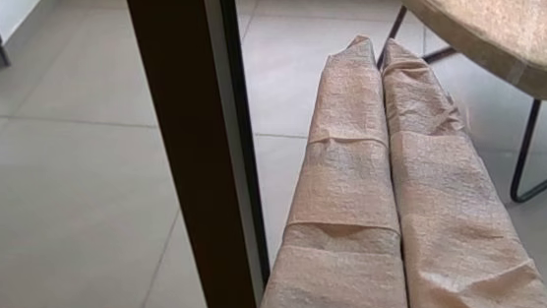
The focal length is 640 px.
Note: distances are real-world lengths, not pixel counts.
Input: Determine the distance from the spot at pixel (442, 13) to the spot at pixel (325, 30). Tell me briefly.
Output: Roughly 58 cm in a straight line.
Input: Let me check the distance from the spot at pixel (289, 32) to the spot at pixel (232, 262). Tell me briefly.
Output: About 118 cm apart.
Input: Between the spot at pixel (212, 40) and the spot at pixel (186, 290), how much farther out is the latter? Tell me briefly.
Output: Roughly 70 cm farther from the camera.
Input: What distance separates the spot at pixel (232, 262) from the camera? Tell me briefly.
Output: 93 cm from the camera.
